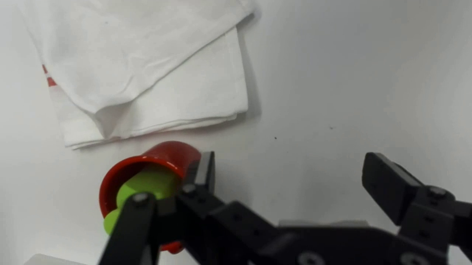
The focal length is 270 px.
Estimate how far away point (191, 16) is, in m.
0.27
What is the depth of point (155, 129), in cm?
29.3
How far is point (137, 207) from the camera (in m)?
0.10
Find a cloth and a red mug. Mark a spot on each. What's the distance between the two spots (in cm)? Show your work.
Cloth: pixel (113, 44), depth: about 28.0 cm
Red mug: pixel (172, 154), depth: about 25.3 cm
Difference across the image: about 13.0 cm
Depth difference = 28.0 - 25.3 = 2.7 cm
Distance = sqrt(difference across the image^2 + depth difference^2) = sqrt(13.0^2 + 2.7^2) = 13.3 cm
